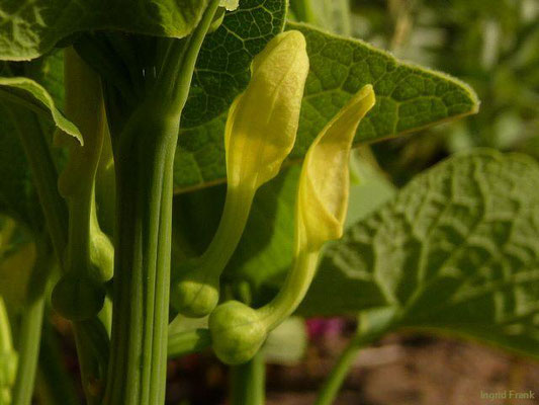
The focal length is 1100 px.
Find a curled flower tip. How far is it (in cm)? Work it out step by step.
Pixel: (330, 172)
Edge pixels: (309, 245), (366, 85)
Size in the image = sqrt((366 - 309)^2 + (245 - 85)^2) = 170 px
Physical size ≈ 2.1 cm
Depth = focal length * physical size / size in the image = 1100 * 2.1 / 170 = 13.6 cm
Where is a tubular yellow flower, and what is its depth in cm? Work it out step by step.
Pixel: (250, 161)
Edge pixels: (191, 315), (296, 31)
Size in the image = sqrt((296 - 191)^2 + (315 - 31)^2) = 303 px
Physical size ≈ 3.6 cm
Depth = focal length * physical size / size in the image = 1100 * 3.6 / 303 = 13.1 cm
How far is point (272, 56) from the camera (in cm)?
12.9
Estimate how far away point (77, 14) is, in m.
0.115
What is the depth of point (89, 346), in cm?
13.6
